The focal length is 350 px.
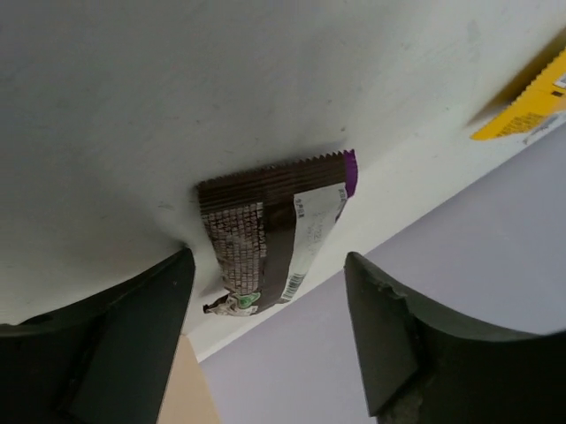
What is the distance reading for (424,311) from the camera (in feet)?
0.26

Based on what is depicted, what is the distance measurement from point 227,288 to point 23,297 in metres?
0.07

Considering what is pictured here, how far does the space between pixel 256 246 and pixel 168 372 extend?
0.05 m

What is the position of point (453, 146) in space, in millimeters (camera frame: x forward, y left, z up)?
(221, -109, 46)

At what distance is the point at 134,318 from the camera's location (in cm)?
8.7

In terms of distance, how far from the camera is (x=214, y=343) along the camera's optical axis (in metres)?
0.41

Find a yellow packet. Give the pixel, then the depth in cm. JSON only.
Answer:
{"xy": [531, 102], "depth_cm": 18.0}

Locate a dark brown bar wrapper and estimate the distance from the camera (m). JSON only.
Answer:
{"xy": [270, 232], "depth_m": 0.119}

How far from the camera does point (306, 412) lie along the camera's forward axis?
0.44 m

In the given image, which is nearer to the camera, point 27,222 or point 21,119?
point 21,119

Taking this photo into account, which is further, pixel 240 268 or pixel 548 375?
pixel 240 268

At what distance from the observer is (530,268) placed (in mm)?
371

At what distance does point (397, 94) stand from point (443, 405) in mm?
100

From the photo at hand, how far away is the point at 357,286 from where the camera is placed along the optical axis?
118 mm

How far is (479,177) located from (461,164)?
14.6 centimetres

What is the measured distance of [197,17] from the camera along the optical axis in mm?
61

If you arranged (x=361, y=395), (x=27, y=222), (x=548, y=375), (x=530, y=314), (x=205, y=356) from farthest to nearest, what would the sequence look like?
(x=205, y=356) → (x=361, y=395) → (x=530, y=314) → (x=27, y=222) → (x=548, y=375)

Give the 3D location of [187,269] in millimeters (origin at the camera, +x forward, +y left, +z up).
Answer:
(133, 37, -20)

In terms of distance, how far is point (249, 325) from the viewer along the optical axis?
17.20 inches
